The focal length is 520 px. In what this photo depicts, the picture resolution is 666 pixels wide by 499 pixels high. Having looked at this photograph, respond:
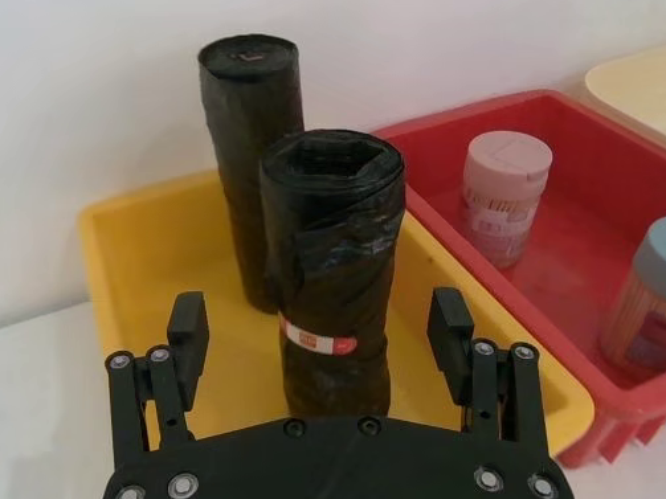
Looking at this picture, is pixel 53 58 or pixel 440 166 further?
pixel 440 166

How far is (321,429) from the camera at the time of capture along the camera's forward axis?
0.120m

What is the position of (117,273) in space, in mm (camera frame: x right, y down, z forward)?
(-143, 16, 337)

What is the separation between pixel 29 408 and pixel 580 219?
40.9 cm

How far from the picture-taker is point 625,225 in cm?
39.4

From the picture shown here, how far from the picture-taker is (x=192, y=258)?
0.366 m

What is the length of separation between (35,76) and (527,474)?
0.938 feet

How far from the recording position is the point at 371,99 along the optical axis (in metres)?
0.374

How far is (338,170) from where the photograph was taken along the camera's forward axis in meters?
0.187

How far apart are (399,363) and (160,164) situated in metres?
0.194

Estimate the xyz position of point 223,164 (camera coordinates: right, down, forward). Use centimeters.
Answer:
(-5.7, -4.4, 26.8)

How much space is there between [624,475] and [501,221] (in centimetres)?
16.0

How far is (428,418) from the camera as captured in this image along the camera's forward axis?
0.282 meters

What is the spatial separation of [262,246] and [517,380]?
175 mm

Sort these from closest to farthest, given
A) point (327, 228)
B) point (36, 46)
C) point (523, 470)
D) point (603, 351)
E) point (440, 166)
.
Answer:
1. point (523, 470)
2. point (327, 228)
3. point (36, 46)
4. point (603, 351)
5. point (440, 166)

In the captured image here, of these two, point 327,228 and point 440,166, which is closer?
point 327,228

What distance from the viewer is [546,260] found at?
0.387m

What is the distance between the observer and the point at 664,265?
26.0 cm

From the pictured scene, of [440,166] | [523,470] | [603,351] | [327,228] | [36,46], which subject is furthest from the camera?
[440,166]

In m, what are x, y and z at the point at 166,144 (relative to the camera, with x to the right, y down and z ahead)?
(-0.105, -0.066, 0.324)

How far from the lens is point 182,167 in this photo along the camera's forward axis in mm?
340

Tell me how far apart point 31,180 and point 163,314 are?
11.5cm

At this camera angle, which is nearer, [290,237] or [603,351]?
[290,237]
